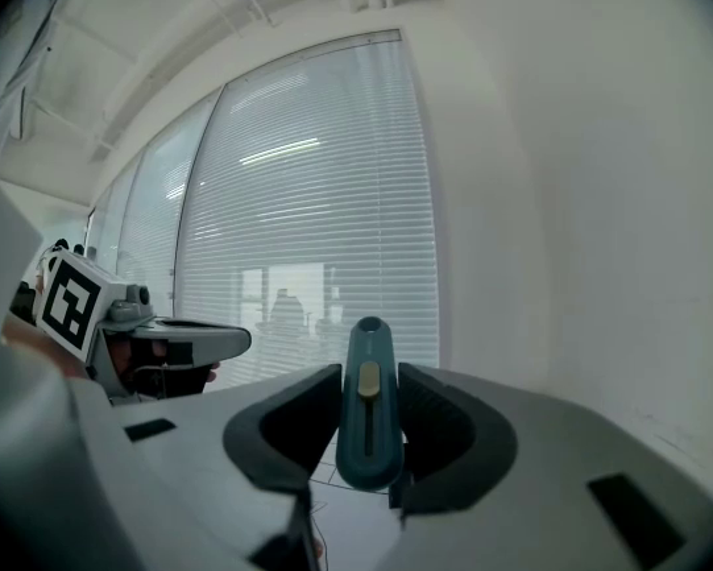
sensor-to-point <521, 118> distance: 34.1 centimeters
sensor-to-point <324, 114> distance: 57.0 centimeters
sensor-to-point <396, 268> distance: 50.9 centimeters
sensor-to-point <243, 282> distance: 62.7 centimeters
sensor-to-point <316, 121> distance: 57.6 centimeters
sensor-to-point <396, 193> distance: 50.7 centimeters
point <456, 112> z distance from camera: 43.8 centimeters
